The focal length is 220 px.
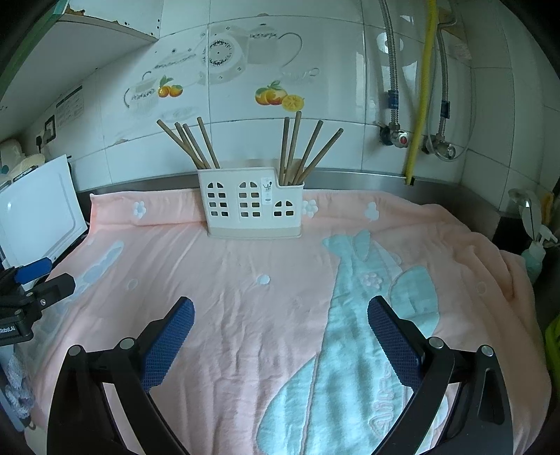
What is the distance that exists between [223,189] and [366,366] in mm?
354

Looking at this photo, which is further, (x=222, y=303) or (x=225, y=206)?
(x=225, y=206)

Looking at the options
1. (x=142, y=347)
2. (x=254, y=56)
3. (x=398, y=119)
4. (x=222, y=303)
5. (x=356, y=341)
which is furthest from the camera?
(x=398, y=119)

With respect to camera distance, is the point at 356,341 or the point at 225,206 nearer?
the point at 356,341

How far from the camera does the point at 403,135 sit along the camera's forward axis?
33.5 cm

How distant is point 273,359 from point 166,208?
41.2 centimetres

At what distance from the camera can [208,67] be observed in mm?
328

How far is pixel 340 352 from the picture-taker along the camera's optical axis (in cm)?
21.7

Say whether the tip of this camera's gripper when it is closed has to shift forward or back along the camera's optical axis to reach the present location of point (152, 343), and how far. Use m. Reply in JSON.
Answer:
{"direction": "back", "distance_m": 0.065}

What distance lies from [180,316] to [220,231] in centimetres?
34.5

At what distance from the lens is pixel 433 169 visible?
16.81 inches

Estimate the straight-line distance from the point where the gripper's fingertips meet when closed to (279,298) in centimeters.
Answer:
17.3

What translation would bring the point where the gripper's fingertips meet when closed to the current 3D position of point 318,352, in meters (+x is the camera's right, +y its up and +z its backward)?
(0.043, -0.095, -0.092)

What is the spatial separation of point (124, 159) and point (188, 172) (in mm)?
204

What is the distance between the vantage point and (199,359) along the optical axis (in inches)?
8.21

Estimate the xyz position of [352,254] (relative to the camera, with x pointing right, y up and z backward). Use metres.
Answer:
(0.134, -0.030, -0.381)

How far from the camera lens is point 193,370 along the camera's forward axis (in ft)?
0.643

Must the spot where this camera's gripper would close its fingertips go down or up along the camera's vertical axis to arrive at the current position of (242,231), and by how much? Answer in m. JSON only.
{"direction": "up", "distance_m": 0.049}

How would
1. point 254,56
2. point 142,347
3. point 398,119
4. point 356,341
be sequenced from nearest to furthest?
point 142,347 → point 356,341 → point 254,56 → point 398,119

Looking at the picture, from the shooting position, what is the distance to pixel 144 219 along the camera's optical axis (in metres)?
0.471

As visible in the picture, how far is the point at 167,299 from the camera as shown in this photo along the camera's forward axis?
28.4 cm

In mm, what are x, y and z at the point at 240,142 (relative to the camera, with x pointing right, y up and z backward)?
(-84, 205, -425)

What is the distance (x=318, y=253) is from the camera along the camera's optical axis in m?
0.386

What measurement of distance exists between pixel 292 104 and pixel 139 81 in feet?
1.231

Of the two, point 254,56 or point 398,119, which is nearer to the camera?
point 254,56

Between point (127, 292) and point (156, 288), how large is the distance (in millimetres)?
59

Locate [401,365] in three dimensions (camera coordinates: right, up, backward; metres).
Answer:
(0.048, -0.051, -0.065)
